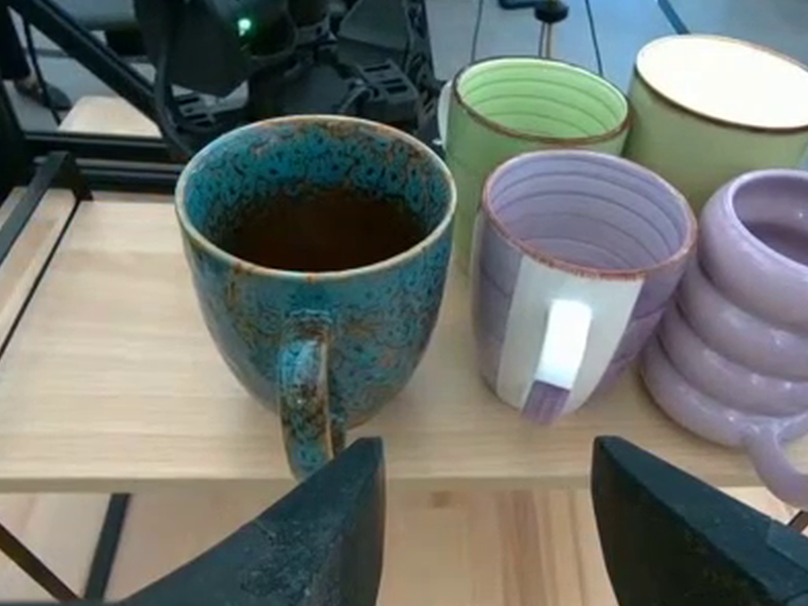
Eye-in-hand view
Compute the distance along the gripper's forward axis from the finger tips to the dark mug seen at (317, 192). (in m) 0.186 m
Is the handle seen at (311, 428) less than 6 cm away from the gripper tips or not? No
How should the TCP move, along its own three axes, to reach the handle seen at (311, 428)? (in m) 0.049 m left / 0.037 m down / 0.081 m forward
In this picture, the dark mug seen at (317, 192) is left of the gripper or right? Left
